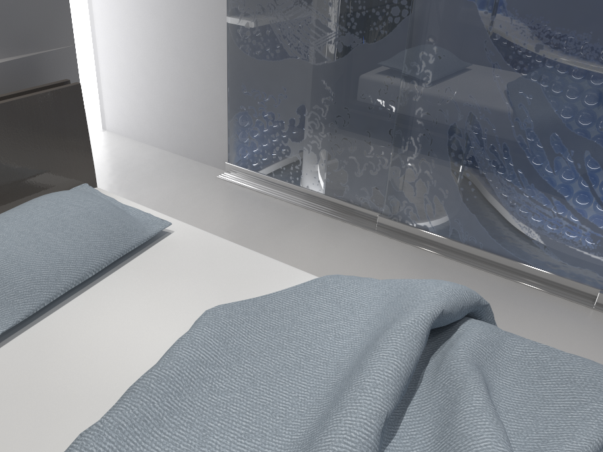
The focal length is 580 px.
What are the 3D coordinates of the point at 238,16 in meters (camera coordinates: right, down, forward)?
(-0.32, -1.08, 3.01)

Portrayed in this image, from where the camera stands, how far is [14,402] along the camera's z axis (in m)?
1.36

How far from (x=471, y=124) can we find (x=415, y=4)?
0.56 metres

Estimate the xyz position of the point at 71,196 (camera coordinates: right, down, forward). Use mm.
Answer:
(-750, -98, 1915)

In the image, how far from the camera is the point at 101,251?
179cm

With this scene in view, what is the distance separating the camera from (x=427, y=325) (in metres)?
1.42

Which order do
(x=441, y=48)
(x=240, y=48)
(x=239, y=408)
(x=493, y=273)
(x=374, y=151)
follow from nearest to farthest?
(x=239, y=408), (x=441, y=48), (x=493, y=273), (x=374, y=151), (x=240, y=48)

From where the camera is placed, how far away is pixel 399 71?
8.69 ft

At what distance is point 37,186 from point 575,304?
7.36 ft

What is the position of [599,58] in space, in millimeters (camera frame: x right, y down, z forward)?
(1116, -628, 2168)

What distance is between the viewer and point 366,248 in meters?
2.84

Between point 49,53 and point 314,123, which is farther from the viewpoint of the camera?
point 314,123

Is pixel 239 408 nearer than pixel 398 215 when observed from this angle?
Yes

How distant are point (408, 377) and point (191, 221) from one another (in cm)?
188

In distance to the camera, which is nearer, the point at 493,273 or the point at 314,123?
the point at 493,273

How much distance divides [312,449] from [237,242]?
1.75 meters

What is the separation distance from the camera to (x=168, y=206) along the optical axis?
310 centimetres

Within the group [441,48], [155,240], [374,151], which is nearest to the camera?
[155,240]

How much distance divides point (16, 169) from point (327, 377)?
4.45ft

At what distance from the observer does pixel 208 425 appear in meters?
1.28

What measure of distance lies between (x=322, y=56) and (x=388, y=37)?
0.36m

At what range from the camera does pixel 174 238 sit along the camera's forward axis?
2019mm

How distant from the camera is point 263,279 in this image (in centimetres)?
183
